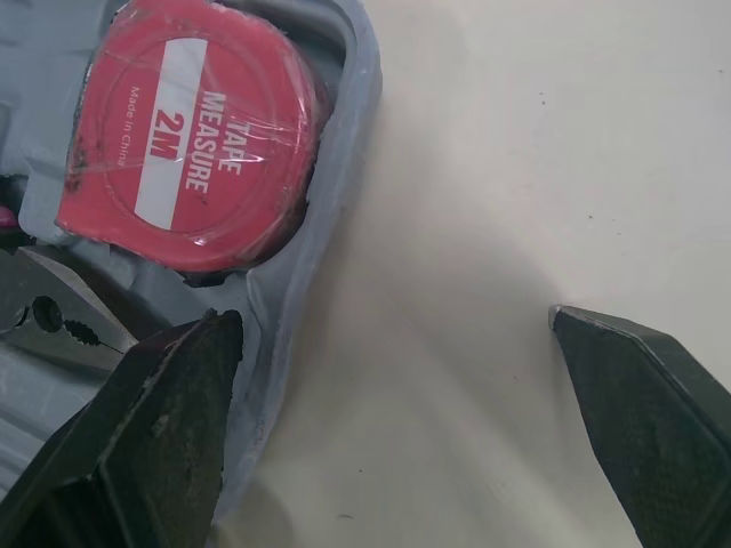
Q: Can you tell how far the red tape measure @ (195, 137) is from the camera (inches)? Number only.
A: 3.4
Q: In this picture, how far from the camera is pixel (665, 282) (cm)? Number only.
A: 9.4
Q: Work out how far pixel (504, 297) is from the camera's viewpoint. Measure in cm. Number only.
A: 10.3
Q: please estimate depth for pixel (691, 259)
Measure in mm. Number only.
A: 93
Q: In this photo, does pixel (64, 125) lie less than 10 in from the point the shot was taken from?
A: yep
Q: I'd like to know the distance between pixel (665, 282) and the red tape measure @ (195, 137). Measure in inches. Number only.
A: 4.0
